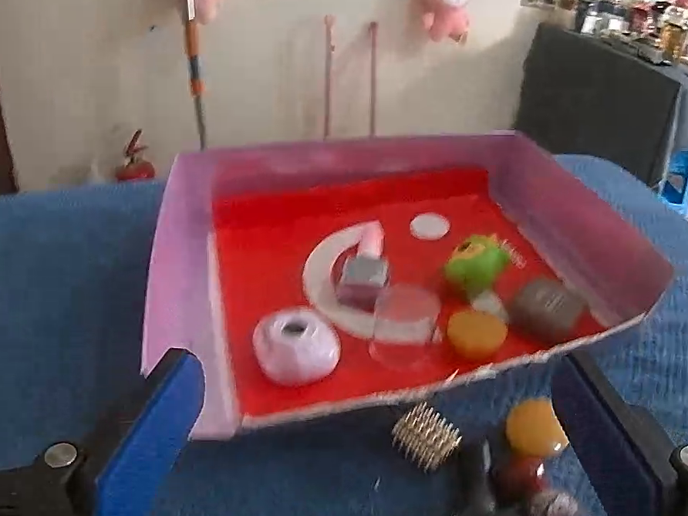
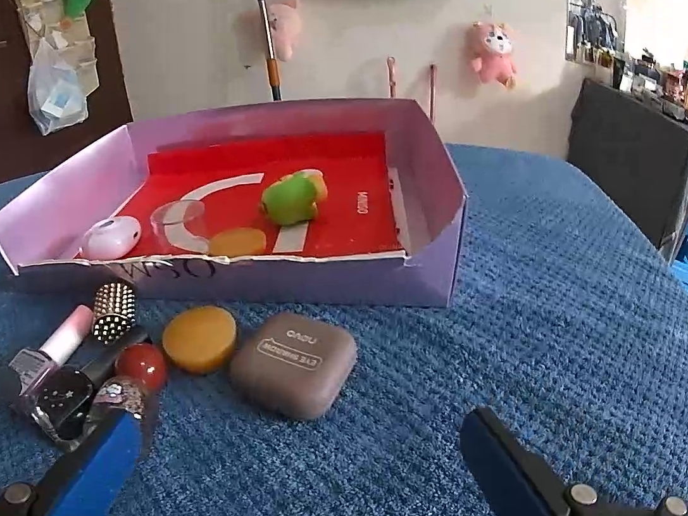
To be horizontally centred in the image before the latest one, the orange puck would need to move left.
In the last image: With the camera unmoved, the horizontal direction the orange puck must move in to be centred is right.
